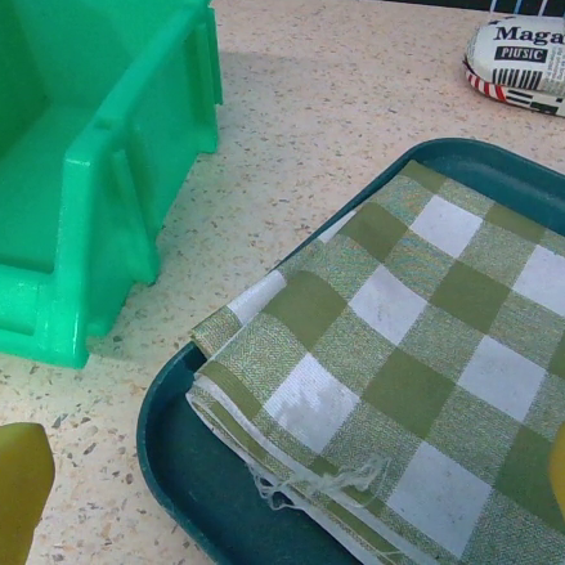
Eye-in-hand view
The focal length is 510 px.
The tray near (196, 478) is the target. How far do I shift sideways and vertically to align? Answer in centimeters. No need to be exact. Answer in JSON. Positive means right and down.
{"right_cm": -3, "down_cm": 6}

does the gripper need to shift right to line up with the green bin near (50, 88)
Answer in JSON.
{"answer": false}

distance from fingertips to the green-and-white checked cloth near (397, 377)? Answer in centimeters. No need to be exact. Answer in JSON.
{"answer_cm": 9}

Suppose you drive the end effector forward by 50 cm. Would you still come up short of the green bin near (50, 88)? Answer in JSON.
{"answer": false}

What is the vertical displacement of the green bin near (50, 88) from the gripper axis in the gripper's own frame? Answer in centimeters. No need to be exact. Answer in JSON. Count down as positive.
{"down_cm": -3}

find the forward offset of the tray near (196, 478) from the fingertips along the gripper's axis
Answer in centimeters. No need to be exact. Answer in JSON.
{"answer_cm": 4}

